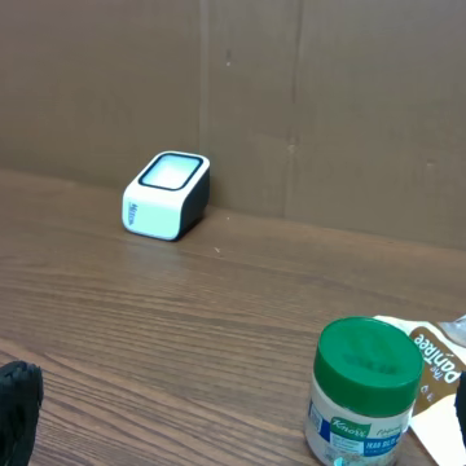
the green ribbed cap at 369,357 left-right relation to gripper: Right.
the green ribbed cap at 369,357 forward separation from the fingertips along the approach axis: 0.130 m.
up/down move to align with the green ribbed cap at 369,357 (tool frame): Down by 0.105 m.
